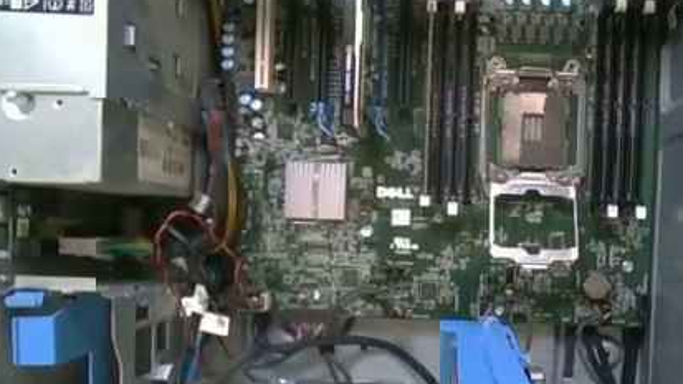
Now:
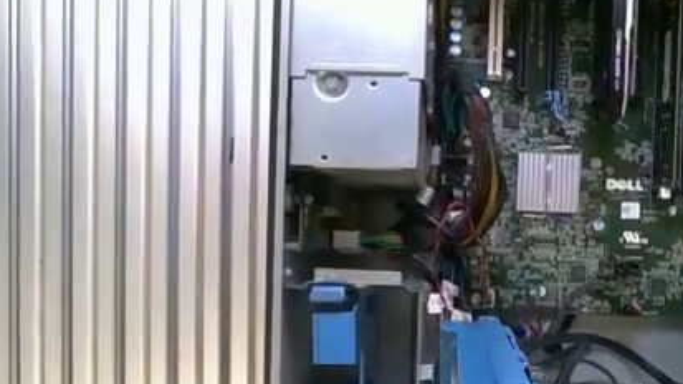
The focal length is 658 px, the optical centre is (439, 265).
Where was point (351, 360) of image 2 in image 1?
[51, 360]
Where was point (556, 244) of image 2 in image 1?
[329, 249]
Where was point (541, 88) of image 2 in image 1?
[310, 100]
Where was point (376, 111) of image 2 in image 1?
[61, 128]
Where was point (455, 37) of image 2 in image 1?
[227, 51]
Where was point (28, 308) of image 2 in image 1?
out of view
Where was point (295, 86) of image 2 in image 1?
out of view
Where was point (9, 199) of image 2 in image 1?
out of view
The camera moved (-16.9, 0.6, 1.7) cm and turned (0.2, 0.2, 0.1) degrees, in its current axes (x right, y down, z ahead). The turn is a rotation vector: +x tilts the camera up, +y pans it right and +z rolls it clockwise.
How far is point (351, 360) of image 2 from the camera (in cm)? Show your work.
Same point in image 1: (51, 360)
Lens distortion: small
Without the rotation = (51, 360) rotated by (-0.2, -0.2, -0.1) degrees = (48, 363)
Disparity in x = 48 − 351 = -303 px
Pixels from centre = 48 − 439 = -391 px
Depth = (focal length × move right − pixels from centre × move ahead) / disparity = (658 × (-16.9) − (-391) × 1.7) / (-303) = (-11120.2 − (-664.7)) / (-303) = -10455.5 / (-303) = 34.5 cm
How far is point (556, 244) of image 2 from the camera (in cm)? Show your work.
Same point in image 1: (329, 249)
Lens distortion: small
Without the rotation = (329, 249) rotated by (-0.2, -0.2, -0.1) degrees = (327, 251)
Disparity in x = 327 − 556 = -229 px
Pixels from centre = 327 − 439 = -112 px
Depth = (focal length × move right − pixels from centre × move ahead) / disparity = (658 × (-16.9) − (-112) × 1.7) / (-229) = (-11120.2 − (-190.4)) / (-229) = -10929.8 / (-229) = 47.7 cm
